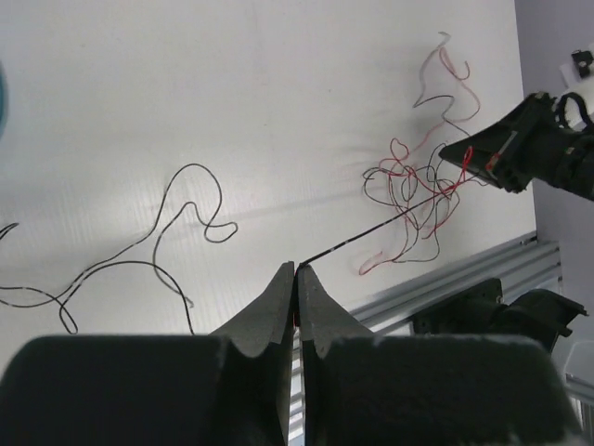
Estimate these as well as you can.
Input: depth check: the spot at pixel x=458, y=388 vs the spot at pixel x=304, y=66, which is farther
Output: the spot at pixel x=304, y=66
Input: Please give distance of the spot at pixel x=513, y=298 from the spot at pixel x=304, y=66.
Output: 0.532 m
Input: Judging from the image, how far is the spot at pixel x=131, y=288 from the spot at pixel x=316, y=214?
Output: 0.212 m
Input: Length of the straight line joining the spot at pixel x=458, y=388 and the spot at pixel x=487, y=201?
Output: 0.645 m
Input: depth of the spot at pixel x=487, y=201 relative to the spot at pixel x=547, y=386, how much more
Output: 0.560 m
